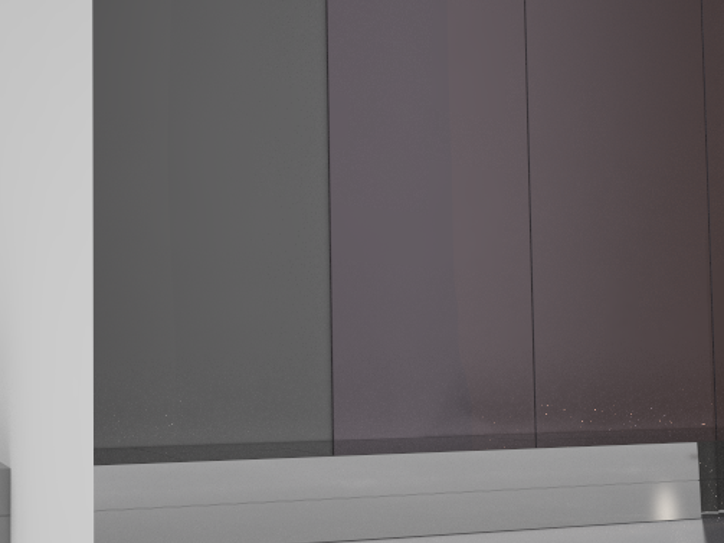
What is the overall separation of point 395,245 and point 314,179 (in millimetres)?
472

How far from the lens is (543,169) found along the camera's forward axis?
6042 millimetres

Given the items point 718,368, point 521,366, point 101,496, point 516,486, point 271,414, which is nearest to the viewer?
point 101,496

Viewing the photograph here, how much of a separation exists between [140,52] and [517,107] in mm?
1787

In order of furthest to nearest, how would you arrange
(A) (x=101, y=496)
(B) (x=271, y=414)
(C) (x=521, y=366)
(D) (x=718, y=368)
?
(D) (x=718, y=368), (C) (x=521, y=366), (B) (x=271, y=414), (A) (x=101, y=496)

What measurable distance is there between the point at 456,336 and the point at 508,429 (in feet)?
1.64

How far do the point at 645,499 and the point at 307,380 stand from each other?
1528mm

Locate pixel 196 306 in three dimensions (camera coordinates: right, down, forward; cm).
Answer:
(-70, 15, 541)

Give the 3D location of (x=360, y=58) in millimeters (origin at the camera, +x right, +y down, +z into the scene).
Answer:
(-7, -957, 5749)

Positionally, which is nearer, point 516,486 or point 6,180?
point 6,180

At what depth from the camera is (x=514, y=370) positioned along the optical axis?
5901mm

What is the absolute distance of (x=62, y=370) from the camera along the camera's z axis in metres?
3.01

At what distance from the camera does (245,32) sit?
559 cm

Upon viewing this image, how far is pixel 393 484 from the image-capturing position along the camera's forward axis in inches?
180

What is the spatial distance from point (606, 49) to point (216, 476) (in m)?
3.09

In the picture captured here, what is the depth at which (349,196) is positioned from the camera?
5678 millimetres

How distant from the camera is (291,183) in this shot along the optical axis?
5.61 m

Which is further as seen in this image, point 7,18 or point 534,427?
point 534,427

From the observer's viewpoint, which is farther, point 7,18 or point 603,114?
point 603,114

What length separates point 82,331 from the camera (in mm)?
2729

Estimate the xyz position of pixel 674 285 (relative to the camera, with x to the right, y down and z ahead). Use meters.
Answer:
(1.53, 0.07, 6.25)

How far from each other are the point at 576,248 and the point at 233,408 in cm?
183

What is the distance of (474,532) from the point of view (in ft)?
15.3
